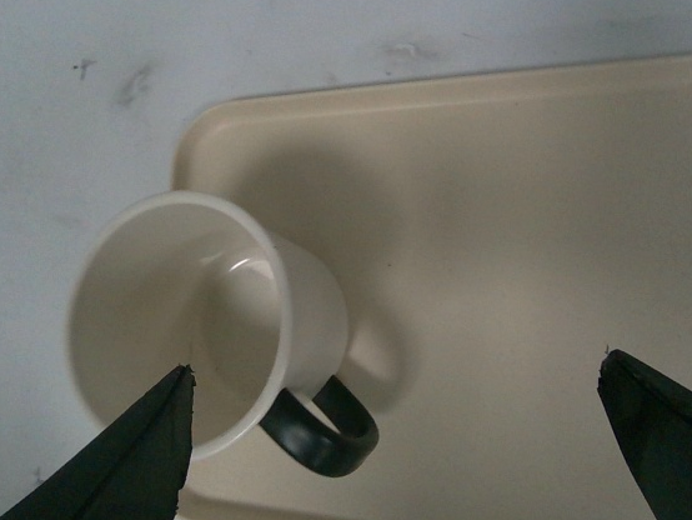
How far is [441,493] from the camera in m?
0.219

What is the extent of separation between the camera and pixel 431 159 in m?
0.242

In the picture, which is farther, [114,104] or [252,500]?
[114,104]

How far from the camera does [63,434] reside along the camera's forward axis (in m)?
0.274

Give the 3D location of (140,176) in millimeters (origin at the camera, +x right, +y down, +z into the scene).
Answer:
(-121, -49, 289)

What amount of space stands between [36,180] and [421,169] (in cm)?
24.1

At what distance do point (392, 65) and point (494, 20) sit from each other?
5.4 centimetres

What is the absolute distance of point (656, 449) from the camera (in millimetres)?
86

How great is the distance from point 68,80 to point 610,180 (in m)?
0.323

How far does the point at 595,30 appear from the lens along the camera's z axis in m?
0.232

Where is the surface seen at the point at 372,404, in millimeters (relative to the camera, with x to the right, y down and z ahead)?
(12, 67, 232)

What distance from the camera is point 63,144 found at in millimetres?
307

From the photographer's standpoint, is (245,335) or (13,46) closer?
(245,335)

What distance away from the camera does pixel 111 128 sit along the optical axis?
300 millimetres

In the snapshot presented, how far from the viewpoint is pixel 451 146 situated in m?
0.241

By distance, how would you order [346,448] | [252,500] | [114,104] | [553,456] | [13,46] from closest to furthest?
[346,448], [553,456], [252,500], [114,104], [13,46]

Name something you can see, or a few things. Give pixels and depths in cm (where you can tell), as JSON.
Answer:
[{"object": "mug", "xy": [309, 314]}, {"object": "plate", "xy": [535, 226], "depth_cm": 22.4}]

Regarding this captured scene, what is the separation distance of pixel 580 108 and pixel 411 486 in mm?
187
